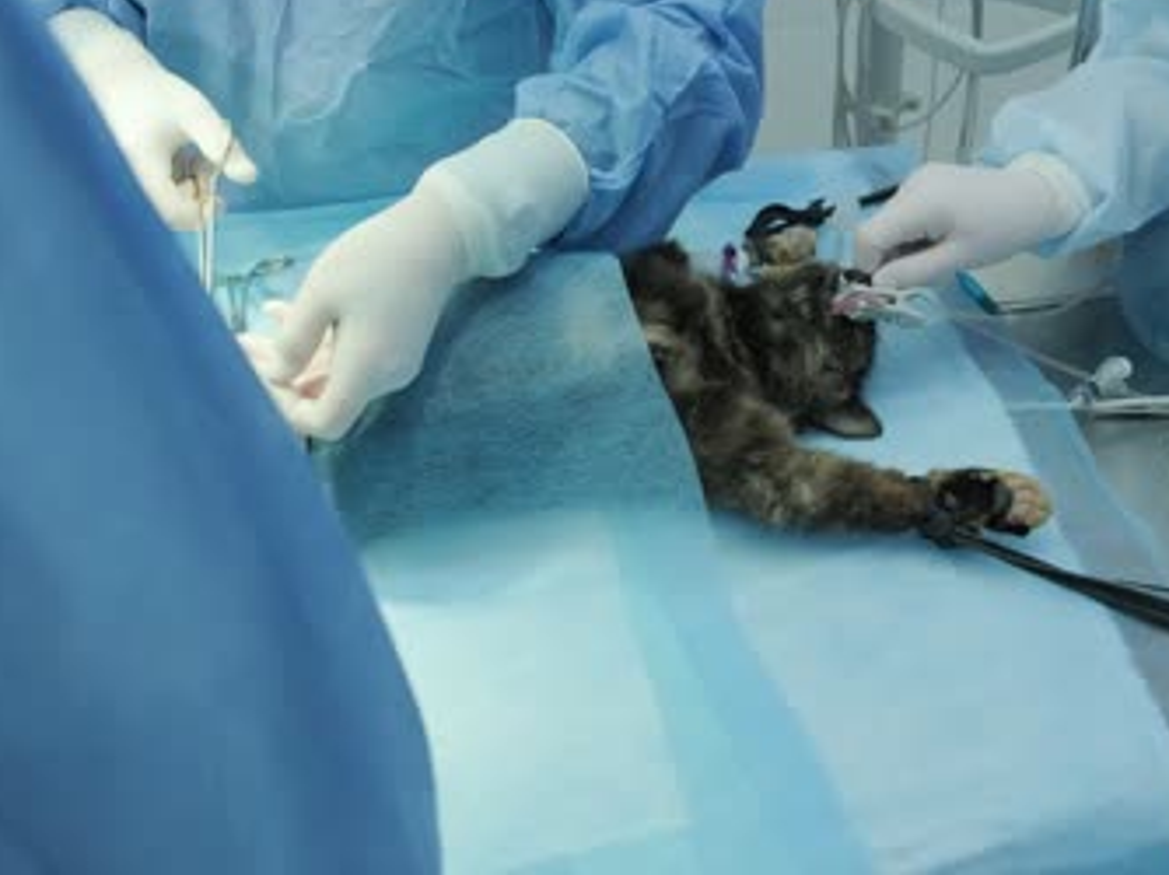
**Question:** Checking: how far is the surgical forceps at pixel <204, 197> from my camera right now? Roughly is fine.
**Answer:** 111 centimetres.

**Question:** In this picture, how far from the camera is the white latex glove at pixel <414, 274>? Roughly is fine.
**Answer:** 102 centimetres.

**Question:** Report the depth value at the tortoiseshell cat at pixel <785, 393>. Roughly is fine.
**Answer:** 116 centimetres.

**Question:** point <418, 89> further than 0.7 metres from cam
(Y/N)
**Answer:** Y.

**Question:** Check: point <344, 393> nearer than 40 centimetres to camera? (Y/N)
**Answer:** N.

